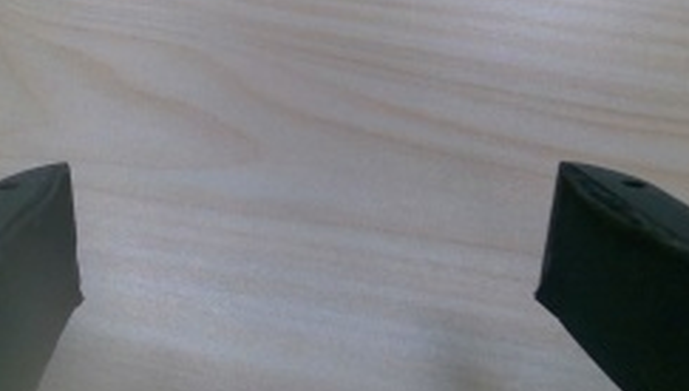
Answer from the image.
Prompt: Any idea how far the surface at (x=129, y=75) is from the surface at (x=679, y=109)?
A: 10.4 inches B: 5.5 inches C: 19.8 inches D: 2.9 inches
Response: B: 5.5 inches

Prompt: For this image, determine the depth of the surface at (x=511, y=296).
A: 3.2 inches B: 5.4 inches
Response: B: 5.4 inches

Prompt: The surface at (x=26, y=117) is how far from the camera?
A: 5.9 inches B: 11.3 inches C: 21.5 inches
Response: A: 5.9 inches

